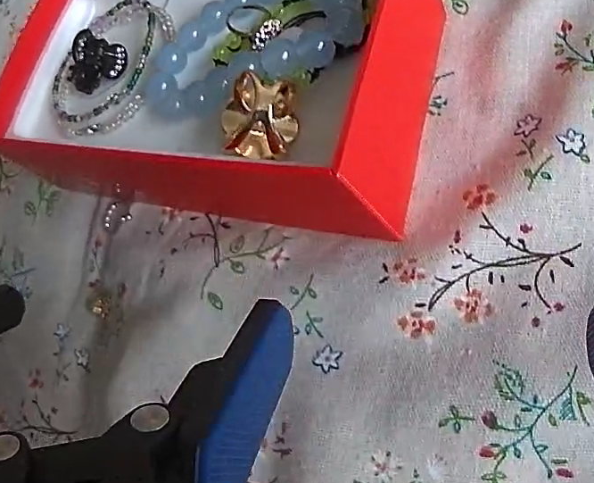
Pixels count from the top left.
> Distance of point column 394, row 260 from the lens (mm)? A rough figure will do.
About 172 millimetres.
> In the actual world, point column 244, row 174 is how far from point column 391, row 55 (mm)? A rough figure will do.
About 52 millimetres.
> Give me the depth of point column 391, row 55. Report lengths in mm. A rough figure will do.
About 146 millimetres.
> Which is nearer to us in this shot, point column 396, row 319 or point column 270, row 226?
Point column 396, row 319.
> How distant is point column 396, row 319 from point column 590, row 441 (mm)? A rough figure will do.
About 70 millimetres.
